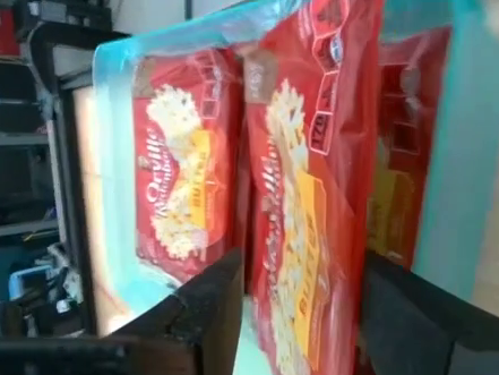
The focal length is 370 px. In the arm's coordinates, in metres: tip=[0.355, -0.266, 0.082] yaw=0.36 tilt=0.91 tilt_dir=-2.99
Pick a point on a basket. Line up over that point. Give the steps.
Basket: pixel (462, 163)
Spot straight below the gripper: (310, 257)
Gap right in the image ≈ 0.012 m
Gap up in the image ≈ 0.026 m
Image right, in the arm's axes = (cos(yaw), sin(yaw)) = (cos(0.36), sin(0.36)) = (0.936, 0.352)
Image up, in the arm's axes = (-sin(yaw), cos(yaw)) = (-0.352, 0.936)
Move = gap right × image right + gap up × image up = 0.012 × (0.936, 0.352) + 0.026 × (-0.352, 0.936) = (0.002, 0.029) m
Target = tip + move = (0.355, -0.266) + (0.002, 0.029) = (0.357, -0.237) m
Distance to move = √(0.002² + 0.029²) = 0.029 m
Lined up before moving (within 0.02 m)? 0.029 ≥ 0.02, so no
